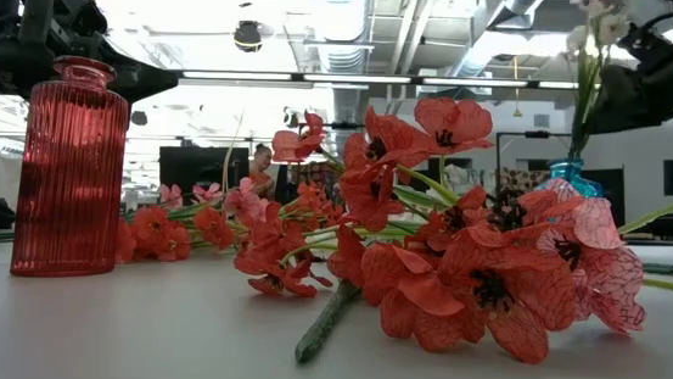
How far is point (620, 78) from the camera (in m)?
0.427
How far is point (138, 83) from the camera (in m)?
0.406
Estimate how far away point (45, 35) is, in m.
0.320
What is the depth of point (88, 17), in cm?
41.7
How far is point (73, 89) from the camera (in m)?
0.412
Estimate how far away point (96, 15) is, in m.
0.427
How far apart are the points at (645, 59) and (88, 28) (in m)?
0.628
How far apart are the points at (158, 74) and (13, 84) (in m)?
0.126
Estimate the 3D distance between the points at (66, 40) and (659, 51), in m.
0.611
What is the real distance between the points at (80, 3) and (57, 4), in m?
0.087
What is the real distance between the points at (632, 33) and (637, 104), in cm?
10.1
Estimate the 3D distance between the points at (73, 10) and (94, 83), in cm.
6.4
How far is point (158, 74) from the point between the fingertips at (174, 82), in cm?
1.6
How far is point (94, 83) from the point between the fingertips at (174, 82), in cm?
7.4
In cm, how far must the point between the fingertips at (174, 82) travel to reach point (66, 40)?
9.8
